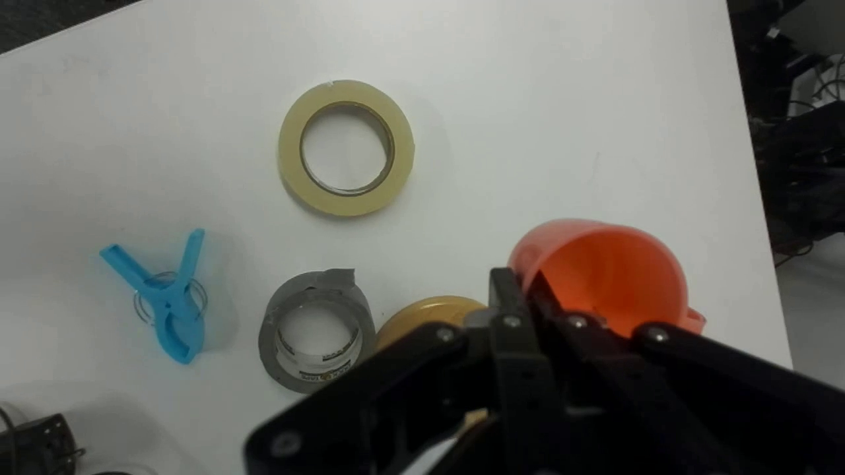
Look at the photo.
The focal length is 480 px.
Is the tan tape near <359, 202> nearer to the camera than the orange cup, or the other way round?
A: the tan tape
B: the orange cup
=> B
To pick up the tan tape near <359, 202>, how wide is it across?
A: 9 inches
B: 36 inches
C: 18 inches
D: 5 inches
=> D
